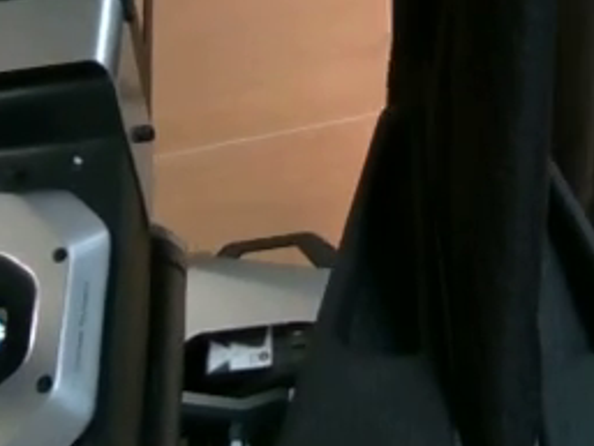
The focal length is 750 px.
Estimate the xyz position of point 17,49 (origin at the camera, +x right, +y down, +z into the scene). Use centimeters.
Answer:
(-15.0, -9.5, 41.9)

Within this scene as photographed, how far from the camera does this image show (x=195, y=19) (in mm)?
1599

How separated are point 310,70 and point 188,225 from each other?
385 millimetres

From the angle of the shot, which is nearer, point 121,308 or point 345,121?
point 121,308

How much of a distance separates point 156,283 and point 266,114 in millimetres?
1012

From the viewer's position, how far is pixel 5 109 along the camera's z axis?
425 mm

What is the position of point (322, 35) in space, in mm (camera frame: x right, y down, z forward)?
(56, -383, 1497)

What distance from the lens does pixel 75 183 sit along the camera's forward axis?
1.342 feet

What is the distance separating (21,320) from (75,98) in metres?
0.120

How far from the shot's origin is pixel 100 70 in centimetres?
40.7

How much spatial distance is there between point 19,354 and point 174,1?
1.378 metres

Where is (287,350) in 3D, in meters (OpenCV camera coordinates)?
(-0.007, 0.172, 1.044)

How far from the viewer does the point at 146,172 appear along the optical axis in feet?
1.426

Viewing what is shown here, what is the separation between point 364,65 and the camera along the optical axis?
144.3cm

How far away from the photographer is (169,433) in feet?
1.549

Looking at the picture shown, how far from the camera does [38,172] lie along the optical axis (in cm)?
41.5

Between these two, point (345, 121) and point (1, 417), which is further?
point (345, 121)

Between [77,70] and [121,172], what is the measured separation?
0.197ft

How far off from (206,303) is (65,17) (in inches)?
27.41

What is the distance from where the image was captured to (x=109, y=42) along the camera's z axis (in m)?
0.411
